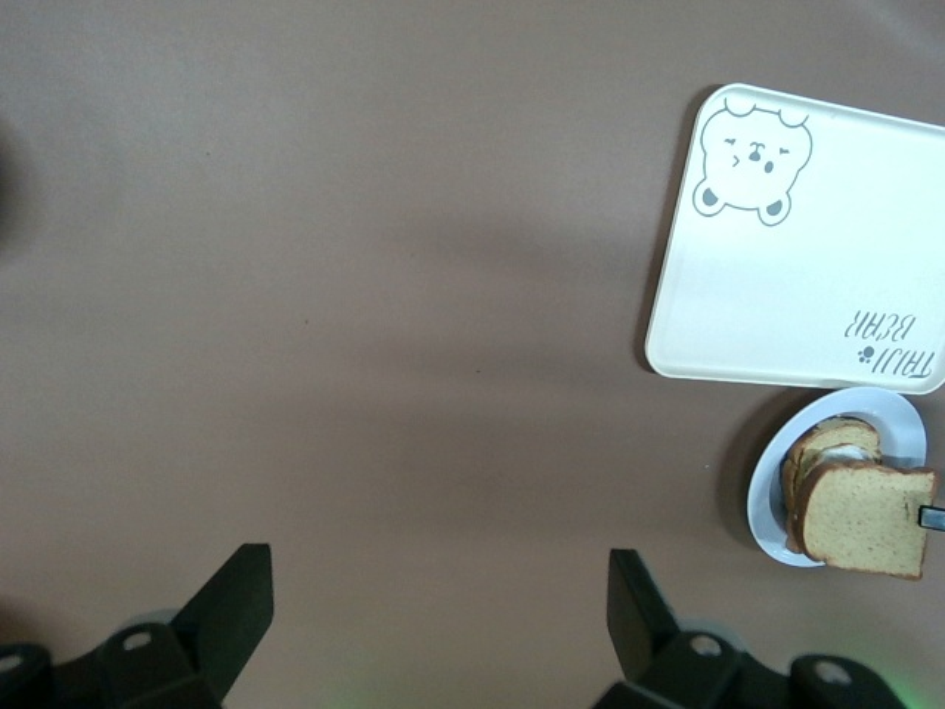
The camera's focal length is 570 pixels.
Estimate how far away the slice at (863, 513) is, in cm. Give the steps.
True size ~ 11.4 cm
Edges: (855, 569), (871, 462)
Size in pixels = sqrt((871 - 855)**2 + (569 - 462)**2) = 108 px
Distance from the camera = focal length * true size / size in pixels = 570 * 11.4 / 108 = 60.2 cm
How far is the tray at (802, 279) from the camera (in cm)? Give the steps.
True size ~ 27.5 cm
Edges: (793, 384), (815, 101)
Size in pixels = sqrt((815 - 793)**2 + (384 - 101)**2) = 284 px
Distance from the camera = focal length * true size / size in pixels = 570 * 27.5 / 284 = 55.2 cm
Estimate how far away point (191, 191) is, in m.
0.435
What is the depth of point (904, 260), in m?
0.584
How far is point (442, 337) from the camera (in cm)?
51.1
